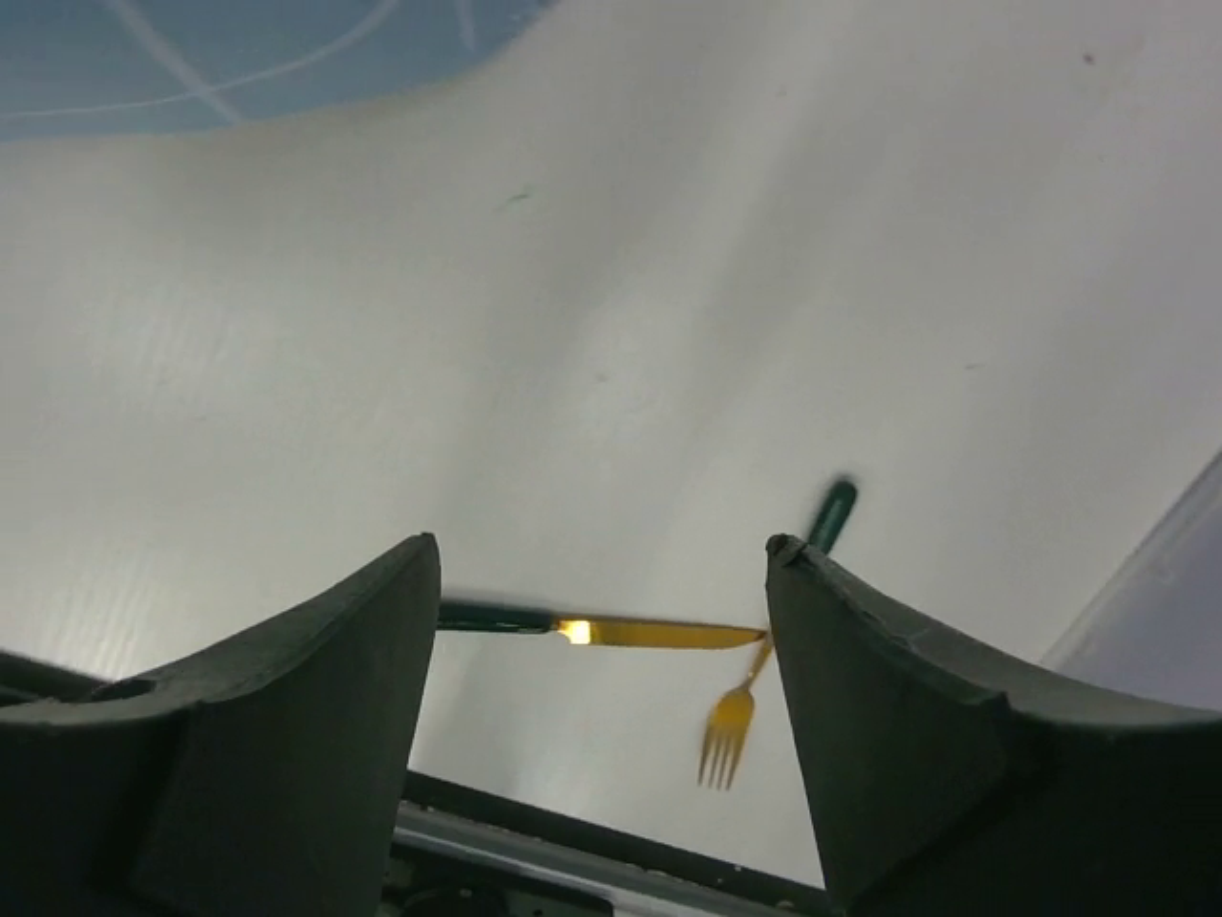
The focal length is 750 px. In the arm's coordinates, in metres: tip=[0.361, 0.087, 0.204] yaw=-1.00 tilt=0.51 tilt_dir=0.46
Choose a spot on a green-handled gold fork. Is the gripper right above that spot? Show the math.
Green-handled gold fork: pixel (728, 725)
Spot straight below the gripper: (578, 336)
Error right in the image ≈ 0.080 m
Error up in the image ≈ -0.223 m
Image right, in the arm's axes = (cos(yaw), sin(yaw)) = (cos(-1.00), sin(-1.00)) = (0.540, -0.841)
Image up, in the arm's axes = (-sin(yaw), cos(yaw)) = (0.841, 0.540)
Move = error right · image right + error up · image up = 0.080 · (0.540, -0.841) + (-0.223) · (0.841, 0.540) = (-0.144, -0.188) m
New position = tip + move = (0.361, 0.087) + (-0.144, -0.188) = (0.217, -0.101) m
Distance to move = √((-0.144)² + (-0.188)²) = 0.237 m
Lined up (within 0.02 m)? 0.237 ≥ 0.02, so no
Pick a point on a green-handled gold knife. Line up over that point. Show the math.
Green-handled gold knife: pixel (478, 616)
Spot straight below the gripper: (578, 336)
Error right in the image ≈ -0.053 m
Error up in the image ≈ -0.142 m
Image right, in the arm's axes = (cos(yaw), sin(yaw)) = (cos(-1.00), sin(-1.00)) = (0.540, -0.841)
Image up, in the arm's axes = (-sin(yaw), cos(yaw)) = (0.841, 0.540)
Move = error right · image right + error up · image up = -0.053 · (0.540, -0.841) + (-0.142) · (0.841, 0.540) = (-0.148, -0.032) m
New position = tip + move = (0.361, 0.087) + (-0.148, -0.032) = (0.213, 0.055) m
Distance to move = √((-0.148)² + (-0.032)²) = 0.151 m
Lined up before the move (within 0.02 m)? 0.151 ≥ 0.02, so no
